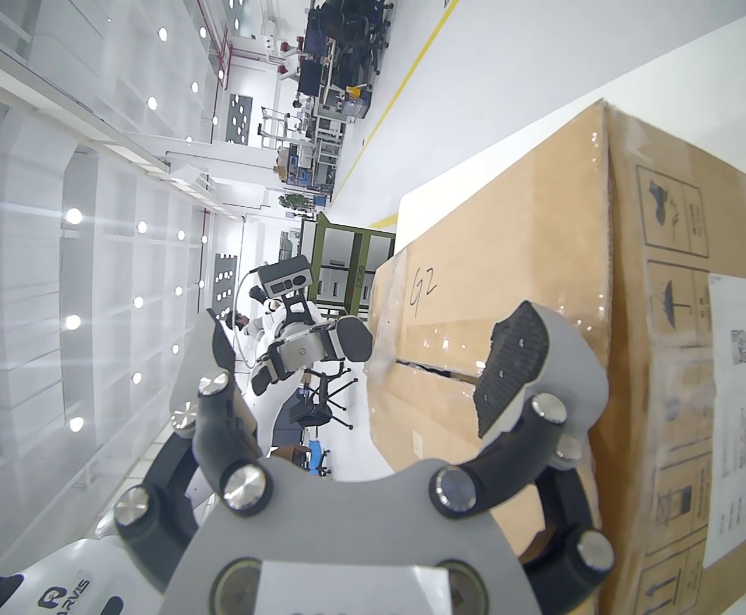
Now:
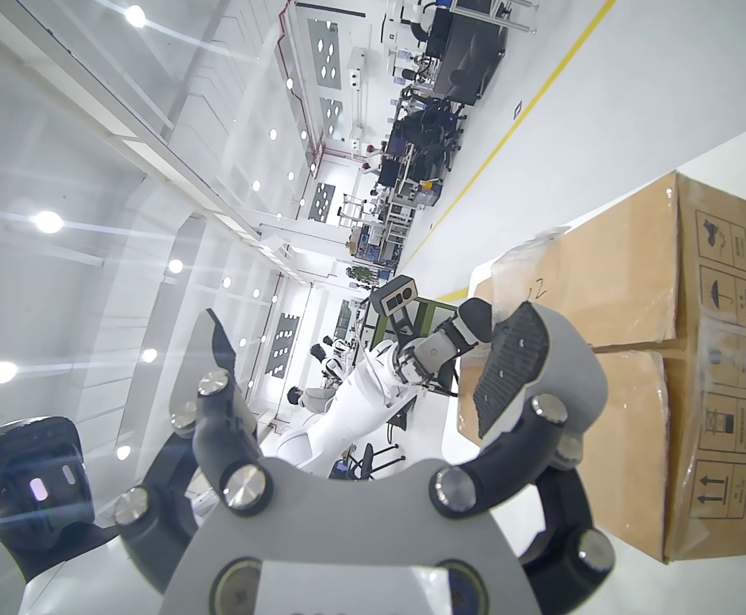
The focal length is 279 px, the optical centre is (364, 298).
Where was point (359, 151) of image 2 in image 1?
[275, 52]
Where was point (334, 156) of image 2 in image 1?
[245, 59]
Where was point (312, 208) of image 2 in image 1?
[229, 127]
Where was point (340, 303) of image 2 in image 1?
[278, 236]
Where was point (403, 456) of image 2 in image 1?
[356, 379]
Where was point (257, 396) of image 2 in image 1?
hidden
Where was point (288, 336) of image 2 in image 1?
[228, 277]
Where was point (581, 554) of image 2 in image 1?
on the gripper
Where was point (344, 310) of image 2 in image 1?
[284, 242]
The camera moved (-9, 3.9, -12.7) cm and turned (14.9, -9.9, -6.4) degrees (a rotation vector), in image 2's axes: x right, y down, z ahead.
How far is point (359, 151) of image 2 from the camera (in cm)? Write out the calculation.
In image 1: (275, 52)
Lens distortion: too large to triangulate
Depth by eye: about 634.7 cm
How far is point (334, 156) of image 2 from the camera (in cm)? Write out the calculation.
In image 1: (245, 59)
Lens distortion: too large to triangulate
Depth by eye: about 647.2 cm
